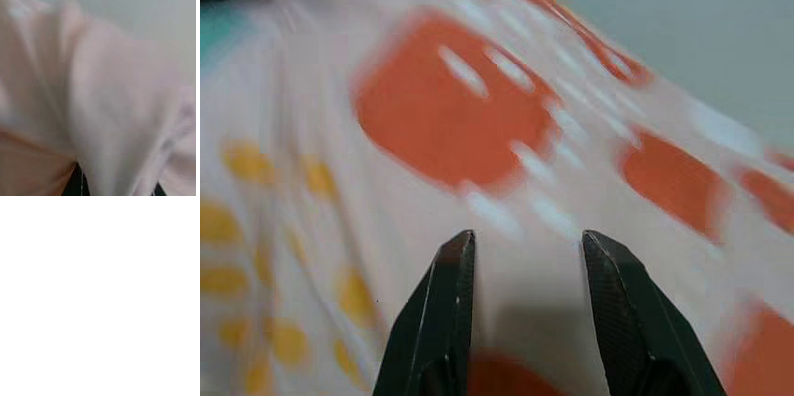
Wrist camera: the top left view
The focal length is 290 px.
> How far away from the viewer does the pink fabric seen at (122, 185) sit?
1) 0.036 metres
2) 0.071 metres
2
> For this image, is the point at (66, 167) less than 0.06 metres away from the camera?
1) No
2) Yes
1
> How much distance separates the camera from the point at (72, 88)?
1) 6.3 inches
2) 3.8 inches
2
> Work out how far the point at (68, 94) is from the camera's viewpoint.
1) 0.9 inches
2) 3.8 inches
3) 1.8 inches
2
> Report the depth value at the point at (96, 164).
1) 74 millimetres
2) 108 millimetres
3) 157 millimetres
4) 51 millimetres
1
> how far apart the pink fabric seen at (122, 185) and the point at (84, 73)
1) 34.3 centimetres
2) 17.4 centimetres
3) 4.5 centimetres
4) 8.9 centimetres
3
